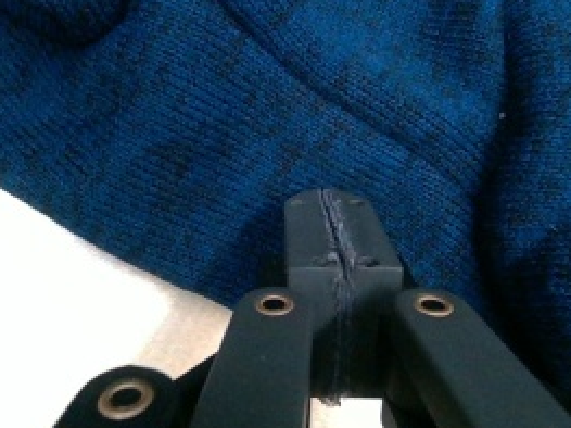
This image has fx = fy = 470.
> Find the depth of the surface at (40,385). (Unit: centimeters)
11.3 cm
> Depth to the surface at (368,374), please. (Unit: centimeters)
8.2 cm
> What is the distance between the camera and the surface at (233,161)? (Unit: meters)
0.128 m
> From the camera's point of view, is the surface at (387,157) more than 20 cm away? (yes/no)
No
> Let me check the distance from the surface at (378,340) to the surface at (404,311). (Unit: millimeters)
12 mm
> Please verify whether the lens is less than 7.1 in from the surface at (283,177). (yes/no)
Yes
